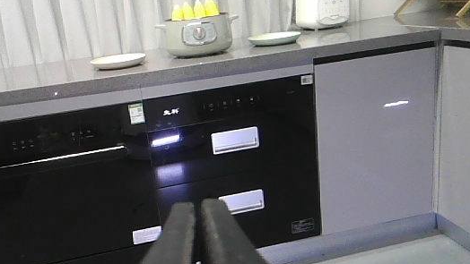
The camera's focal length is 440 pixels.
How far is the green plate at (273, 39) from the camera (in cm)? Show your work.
True size ≈ 17.5 cm
Edges: (250, 41), (298, 37)
Size in pixels = √((298 − 250)² + (41 − 37)²) = 48 px
Depth = focal length × true size ÷ size in pixels = 440 × 17.5 ÷ 48 = 160.4 cm
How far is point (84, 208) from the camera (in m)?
1.483
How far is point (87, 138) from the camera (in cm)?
142.1
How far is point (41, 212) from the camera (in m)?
1.454
